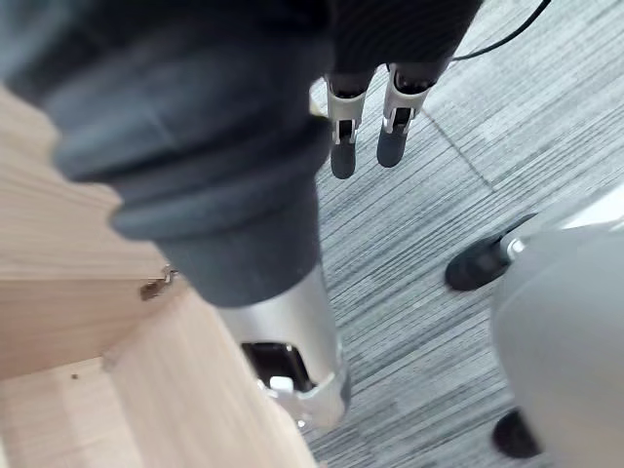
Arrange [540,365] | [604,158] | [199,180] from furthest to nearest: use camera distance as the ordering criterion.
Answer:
[604,158] → [540,365] → [199,180]

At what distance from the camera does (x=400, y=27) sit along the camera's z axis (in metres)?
0.063

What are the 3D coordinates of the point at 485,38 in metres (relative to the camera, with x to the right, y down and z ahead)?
(0.339, -0.387, 0.547)

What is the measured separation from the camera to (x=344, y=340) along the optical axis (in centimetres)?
58.6

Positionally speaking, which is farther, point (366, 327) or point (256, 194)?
point (366, 327)

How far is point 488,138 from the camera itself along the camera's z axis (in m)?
0.529

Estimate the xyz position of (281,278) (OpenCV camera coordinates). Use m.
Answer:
(-0.006, 0.009, 0.076)

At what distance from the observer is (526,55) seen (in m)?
0.521

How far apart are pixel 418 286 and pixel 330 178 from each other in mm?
279

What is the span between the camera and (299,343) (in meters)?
0.079

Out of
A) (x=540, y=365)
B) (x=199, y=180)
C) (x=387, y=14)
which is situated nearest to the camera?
(x=199, y=180)

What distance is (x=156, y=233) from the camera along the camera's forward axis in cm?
6.3

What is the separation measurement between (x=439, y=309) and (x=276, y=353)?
528 mm

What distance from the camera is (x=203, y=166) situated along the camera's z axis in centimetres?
5.6

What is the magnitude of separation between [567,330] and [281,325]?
0.491 ft

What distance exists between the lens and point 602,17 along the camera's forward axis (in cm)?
48.4

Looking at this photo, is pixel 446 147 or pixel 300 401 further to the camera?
pixel 446 147

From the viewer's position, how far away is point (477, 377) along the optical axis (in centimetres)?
50.4

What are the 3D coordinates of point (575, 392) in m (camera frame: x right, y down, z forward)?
(0.127, 0.069, 0.135)

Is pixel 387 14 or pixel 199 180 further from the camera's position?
pixel 387 14

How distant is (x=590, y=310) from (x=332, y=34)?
0.532 feet

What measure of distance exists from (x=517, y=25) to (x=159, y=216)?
743mm

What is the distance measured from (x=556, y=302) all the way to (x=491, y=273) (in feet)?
1.273
